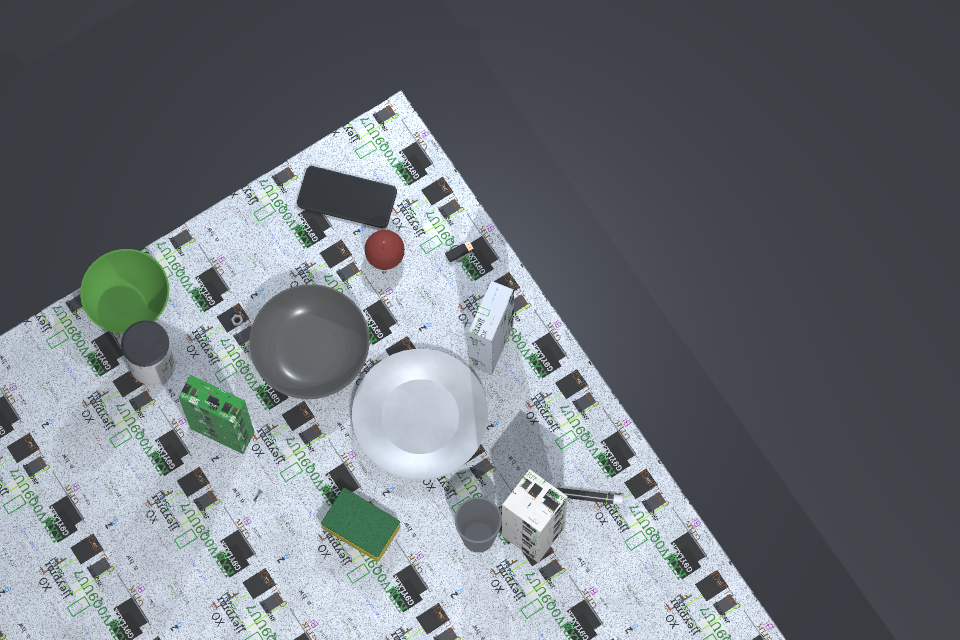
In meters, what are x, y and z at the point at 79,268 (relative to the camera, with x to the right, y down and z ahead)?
(-0.723, -0.093, 5.189)

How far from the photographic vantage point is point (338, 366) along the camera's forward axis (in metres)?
4.494

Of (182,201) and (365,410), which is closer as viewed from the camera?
(365,410)

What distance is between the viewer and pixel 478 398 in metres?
4.467

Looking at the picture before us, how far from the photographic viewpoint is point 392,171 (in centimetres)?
459.6

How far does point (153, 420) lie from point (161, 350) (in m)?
0.138

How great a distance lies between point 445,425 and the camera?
175.84 inches

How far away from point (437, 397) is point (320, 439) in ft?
0.635

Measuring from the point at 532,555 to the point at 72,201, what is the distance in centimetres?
130.9

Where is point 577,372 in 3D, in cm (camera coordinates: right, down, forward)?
(15.3, 8.2, 449.5)

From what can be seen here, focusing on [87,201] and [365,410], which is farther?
[87,201]

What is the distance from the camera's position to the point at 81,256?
5.196m

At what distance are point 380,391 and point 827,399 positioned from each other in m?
0.999

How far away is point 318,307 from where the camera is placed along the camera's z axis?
14.811 ft

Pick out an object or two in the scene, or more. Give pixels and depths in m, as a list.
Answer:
- phone [347,197]: 4.574 m
- plug [458,251]: 4.545 m

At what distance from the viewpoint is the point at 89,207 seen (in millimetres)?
5224

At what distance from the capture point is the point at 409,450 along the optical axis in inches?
175.38
